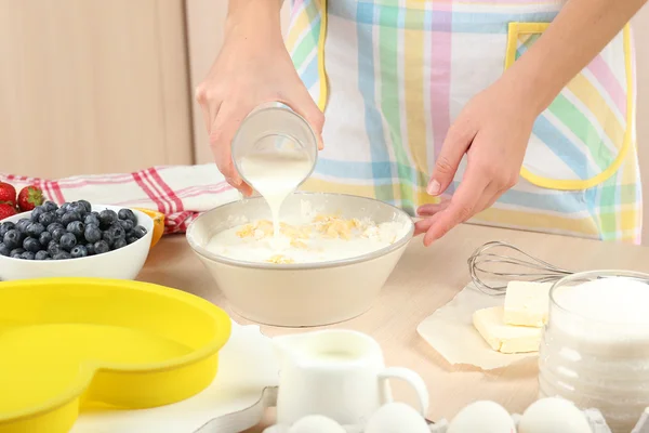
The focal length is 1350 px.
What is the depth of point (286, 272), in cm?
128.2
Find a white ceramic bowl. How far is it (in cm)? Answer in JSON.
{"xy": [300, 279], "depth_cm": 128.7}
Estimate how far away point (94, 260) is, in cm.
133.3
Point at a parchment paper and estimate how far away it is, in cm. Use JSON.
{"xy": [463, 332], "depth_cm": 128.3}
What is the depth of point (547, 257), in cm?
148.1
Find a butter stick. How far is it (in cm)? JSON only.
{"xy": [505, 332], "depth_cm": 124.6}
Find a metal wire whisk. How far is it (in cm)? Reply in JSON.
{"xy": [512, 264], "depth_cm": 145.4}
